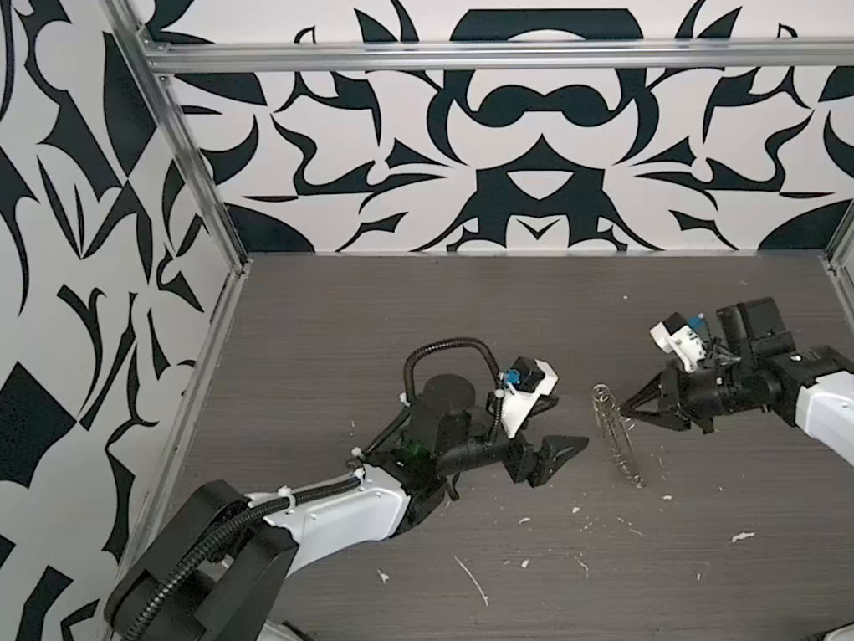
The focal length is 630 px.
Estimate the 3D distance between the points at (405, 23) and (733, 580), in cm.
90.7
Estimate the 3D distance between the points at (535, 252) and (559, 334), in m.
0.218
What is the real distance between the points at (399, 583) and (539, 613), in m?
0.191
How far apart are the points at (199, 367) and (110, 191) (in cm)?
35.0
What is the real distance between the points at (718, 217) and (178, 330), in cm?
97.5
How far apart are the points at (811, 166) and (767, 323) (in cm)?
58.9
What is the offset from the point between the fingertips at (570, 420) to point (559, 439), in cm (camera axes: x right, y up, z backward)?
-1.9, -1.2, 6.7
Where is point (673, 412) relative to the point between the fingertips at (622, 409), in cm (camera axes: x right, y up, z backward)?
4.2, 0.9, 9.3
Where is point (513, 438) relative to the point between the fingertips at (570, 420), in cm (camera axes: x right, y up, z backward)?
-7.2, -0.9, 7.4
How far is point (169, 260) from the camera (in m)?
1.047
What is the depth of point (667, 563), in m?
0.866
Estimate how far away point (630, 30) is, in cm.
93.2
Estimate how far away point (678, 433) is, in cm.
78.4
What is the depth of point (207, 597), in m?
0.441
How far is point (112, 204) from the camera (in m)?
0.901
